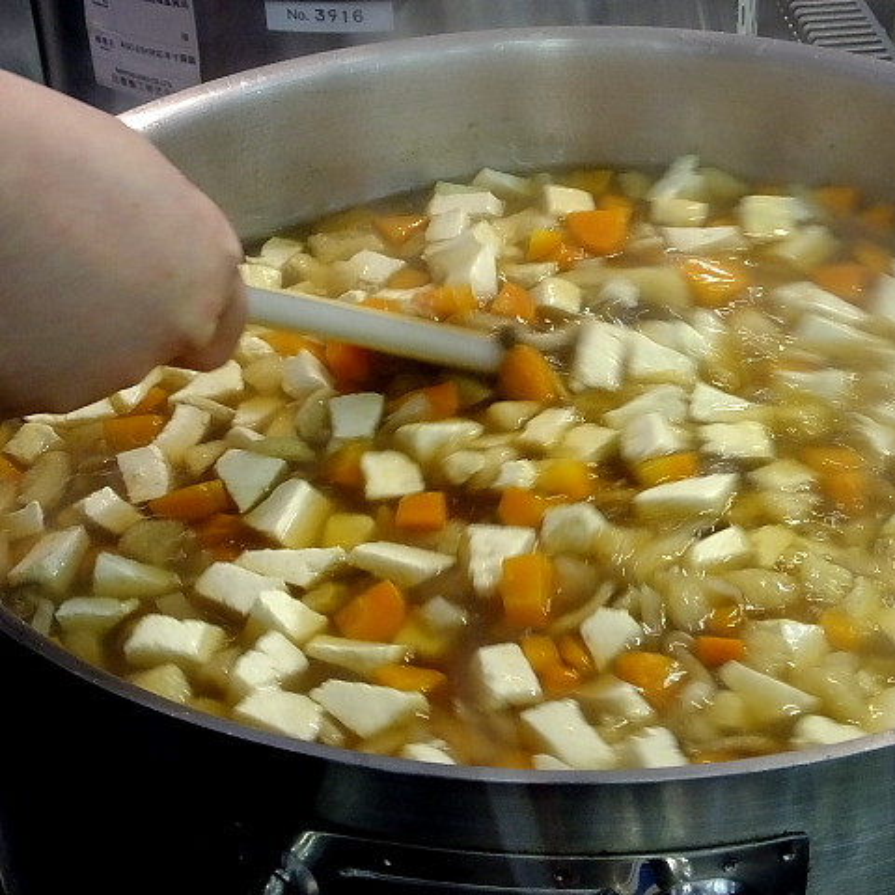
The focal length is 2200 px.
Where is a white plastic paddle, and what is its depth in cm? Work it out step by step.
Position in the image: (377, 330)
Edges: (248, 302), (500, 357)
Span in pixels = √((500 - 248)² + (357 - 302)²) = 258 px
Actual span ≈ 8.9 cm
Depth = focal length × actual span / span in pixels = 2200 × 8.9 / 258 = 75.9 cm
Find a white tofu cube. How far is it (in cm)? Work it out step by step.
Position in the image: (368, 705)
Edges: (312, 698), (427, 711)
Span in pixels = √((427 - 312)² + (711 - 698)²) = 116 px
Actual span ≈ 3.5 cm
Depth = focal length × actual span / span in pixels = 2200 × 3.5 / 116 = 66.4 cm
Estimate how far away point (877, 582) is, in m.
0.717
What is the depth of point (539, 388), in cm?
79.4
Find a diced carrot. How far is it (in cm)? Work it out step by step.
Position in the image: (192, 502)
Edges: (150, 509), (228, 496)
Span in pixels = √((228 - 150)² + (509 - 496)²) = 79 px
Actual span ≈ 2.7 cm
Depth = focal length × actual span / span in pixels = 2200 × 2.7 / 79 = 75.2 cm
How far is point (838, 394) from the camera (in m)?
0.801
